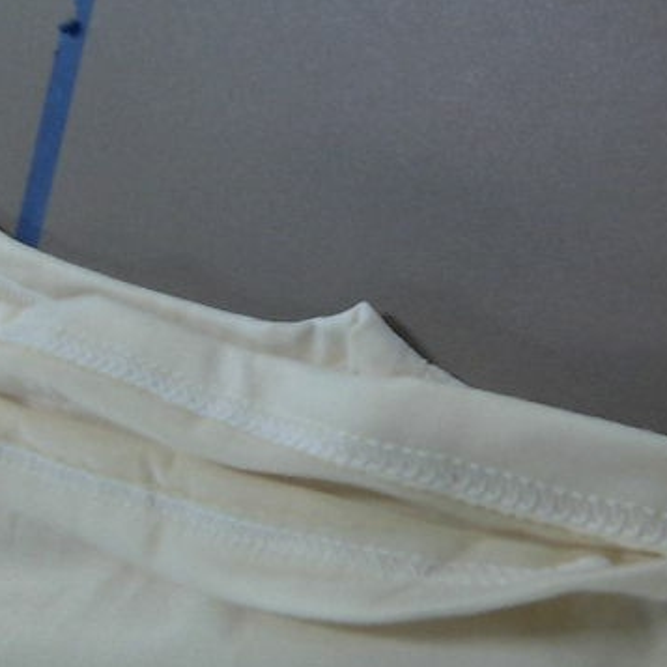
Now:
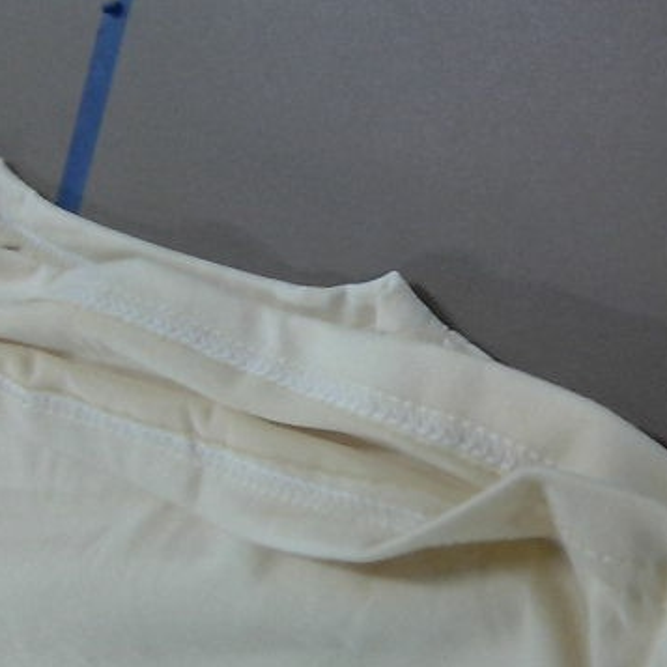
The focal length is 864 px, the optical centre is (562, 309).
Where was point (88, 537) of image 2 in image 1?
[46, 597]
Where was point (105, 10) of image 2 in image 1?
[63, 29]
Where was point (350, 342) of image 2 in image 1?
[318, 384]
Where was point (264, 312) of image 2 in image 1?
[227, 352]
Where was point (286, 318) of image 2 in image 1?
[251, 357]
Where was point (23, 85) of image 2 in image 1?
out of view
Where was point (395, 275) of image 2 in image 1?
[365, 306]
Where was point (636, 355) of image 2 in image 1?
[632, 395]
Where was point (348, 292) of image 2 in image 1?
[317, 326]
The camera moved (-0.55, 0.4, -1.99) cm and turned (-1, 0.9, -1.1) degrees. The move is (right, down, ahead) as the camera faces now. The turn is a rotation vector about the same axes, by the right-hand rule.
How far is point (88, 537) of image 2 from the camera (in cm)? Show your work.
In image 1: (46, 597)
Lens distortion: small
Without the rotation = (46, 597) rotated by (1, -0.9, 1.1) degrees = (25, 573)
Parallax in x = 25 - 88 = -63 px
Pixels from centre = 25 - 562 = -537 px
Depth = (focal length * move right - pixels from centre * move ahead) / parallax = (864 * (-0.55) - (-537) * (-1.99)) / (-63) = (-475.2 - 1068.63) / (-63) = -1543.83 / (-63) = 24.5 cm
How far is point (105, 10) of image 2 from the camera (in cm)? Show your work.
In image 1: (63, 29)
Lens distortion: small
Without the rotation = (63, 29) rotated by (1, -0.9, 1.1) degrees = (47, 0)
Parallax in x = 47 - 105 = -58 px
Pixels from centre = 47 - 562 = -515 px
Depth = (focal length * move right - pixels from centre * move ahead) / parallax = (864 * (-0.55) - (-515) * (-1.99)) / (-58) = (-475.2 - 1024.85) / (-58) = -1500.05 / (-58) = 25.9 cm
